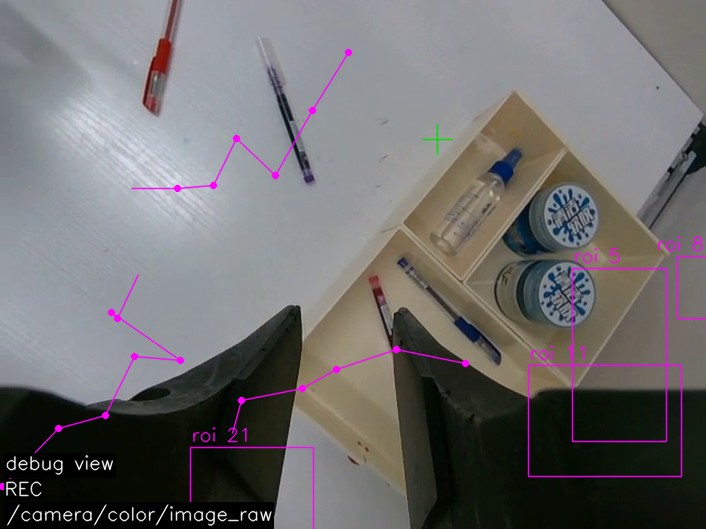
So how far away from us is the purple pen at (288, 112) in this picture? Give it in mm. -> 407 millimetres
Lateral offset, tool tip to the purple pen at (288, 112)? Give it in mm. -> Left: 66 millimetres
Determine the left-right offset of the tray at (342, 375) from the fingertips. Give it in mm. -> Left: 14 millimetres
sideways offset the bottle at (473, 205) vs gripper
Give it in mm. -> Right: 112 millimetres
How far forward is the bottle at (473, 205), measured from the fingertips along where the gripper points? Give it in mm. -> 233 millimetres
